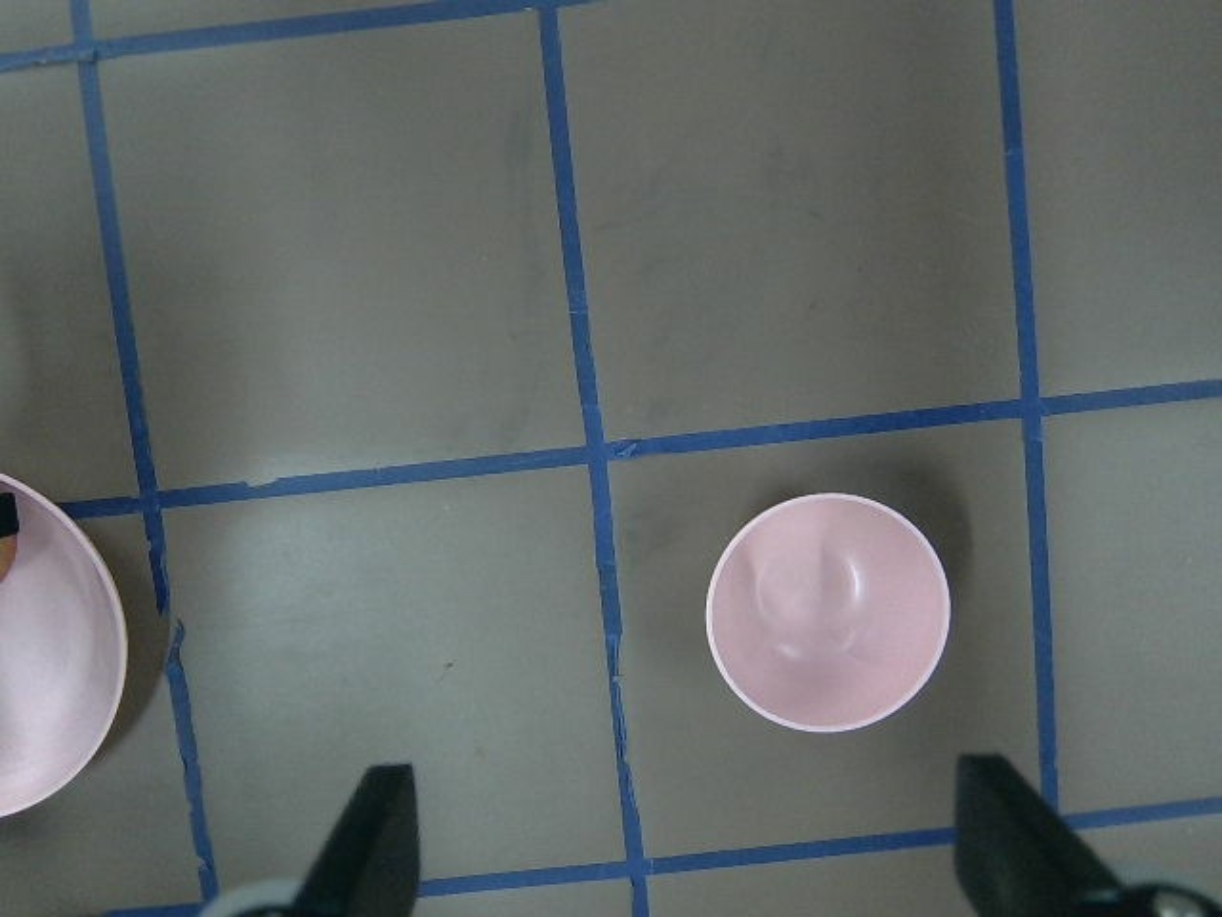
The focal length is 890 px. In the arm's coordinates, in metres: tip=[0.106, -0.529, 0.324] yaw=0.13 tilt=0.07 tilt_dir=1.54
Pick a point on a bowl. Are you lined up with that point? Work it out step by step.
Bowl: at (829, 597)
Where the gripper would land: (636, 545)
Offset right in the image ≈ 0.105 m
Offset up in the image ≈ -0.031 m
Image right, in the arm's axes = (cos(yaw), sin(yaw)) = (cos(0.13), sin(0.13)) = (0.992, 0.130)
Image up, in the arm's axes = (-sin(yaw), cos(yaw)) = (-0.130, 0.992)
Move = offset right · image right + offset up · image up = 0.105 · (0.992, 0.130) + (-0.031) · (-0.130, 0.992) = (0.108, -0.017) m
Goal = tip + move = (0.106, -0.529) + (0.108, -0.017) = (0.214, -0.546) m
Length of the move = √(0.108² + (-0.017)²) = 0.109 m
Lined up (within 0.02 m)? 0.109 ≥ 0.02, so no
